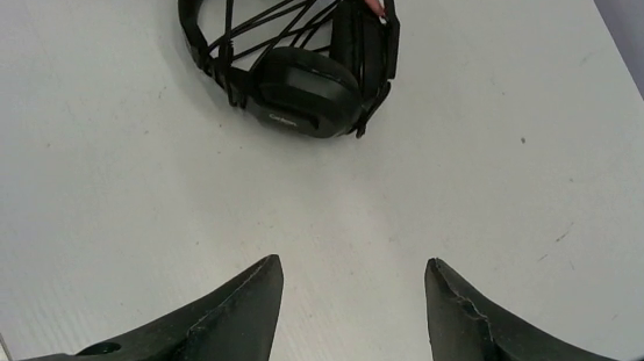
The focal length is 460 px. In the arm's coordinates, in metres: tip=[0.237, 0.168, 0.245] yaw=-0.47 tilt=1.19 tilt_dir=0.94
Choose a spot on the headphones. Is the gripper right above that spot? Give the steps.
Headphones: pixel (298, 27)
Going straight down, the gripper lands at: (253, 313)
Offset right in the image ≈ 0.018 m
Offset up in the image ≈ 0.260 m
Image right, in the arm's axes = (cos(yaw), sin(yaw)) = (cos(-0.47), sin(-0.47)) = (0.892, -0.453)
Image up, in the arm's axes = (-sin(yaw), cos(yaw)) = (0.453, 0.892)
Move = offset right · image right + offset up · image up = 0.018 · (0.892, -0.453) + 0.260 · (0.453, 0.892) = (0.134, 0.224) m
Goal = tip + move = (0.237, 0.168) + (0.134, 0.224) = (0.371, 0.392) m
Distance to move = √(0.134² + 0.224²) = 0.261 m
Lined up (within 0.02 m)? 0.261 ≥ 0.02, so no
